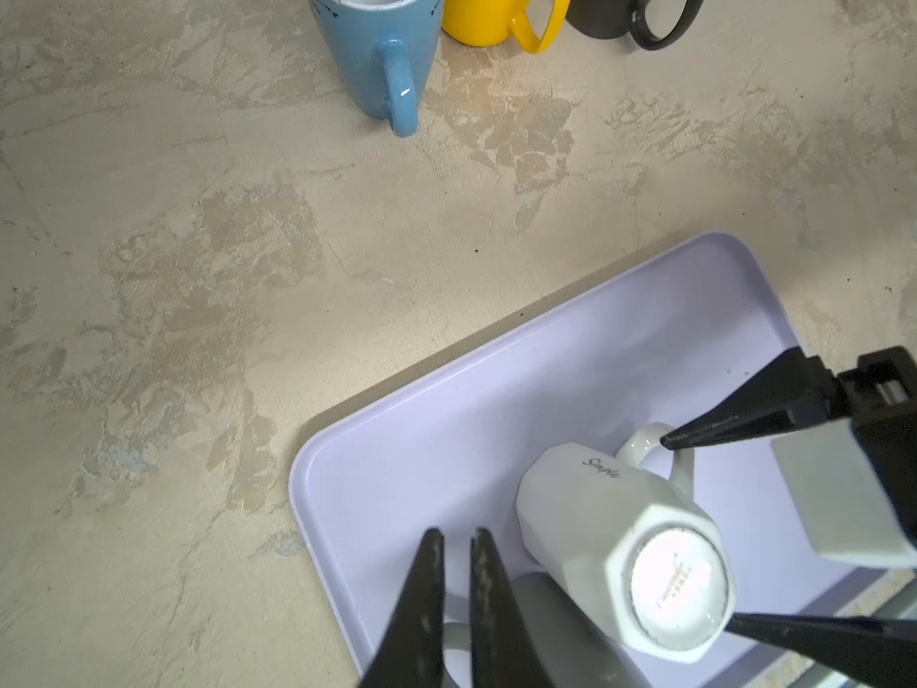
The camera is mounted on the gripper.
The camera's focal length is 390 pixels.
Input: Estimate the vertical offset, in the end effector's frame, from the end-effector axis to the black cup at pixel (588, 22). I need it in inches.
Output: Shift 6.3 inches up.
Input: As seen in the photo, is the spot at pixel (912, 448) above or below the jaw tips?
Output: The spot at pixel (912, 448) appears above the jaw tips in the photo.
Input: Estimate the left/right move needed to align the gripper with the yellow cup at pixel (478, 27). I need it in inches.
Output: 0.4 inches right, approximately.
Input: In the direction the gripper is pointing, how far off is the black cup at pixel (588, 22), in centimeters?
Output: Approx. 33.4 centimeters.
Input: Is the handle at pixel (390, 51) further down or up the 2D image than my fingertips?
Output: The handle at pixel (390, 51) is further up in the 2D image.
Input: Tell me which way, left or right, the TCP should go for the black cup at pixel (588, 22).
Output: Confirmed: right.
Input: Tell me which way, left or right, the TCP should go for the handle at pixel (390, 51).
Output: My answer: left.
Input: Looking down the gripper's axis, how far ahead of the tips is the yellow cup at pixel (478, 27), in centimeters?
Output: I'd say 28.9 centimeters.
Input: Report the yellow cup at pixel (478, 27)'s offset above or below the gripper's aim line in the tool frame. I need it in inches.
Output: Shift 5.9 inches up.
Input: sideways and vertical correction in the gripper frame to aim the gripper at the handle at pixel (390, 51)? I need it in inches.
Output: Shift 1.6 inches left and 4.8 inches up.
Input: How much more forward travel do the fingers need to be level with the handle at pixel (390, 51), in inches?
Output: 7.5 inches in the pointing direction.
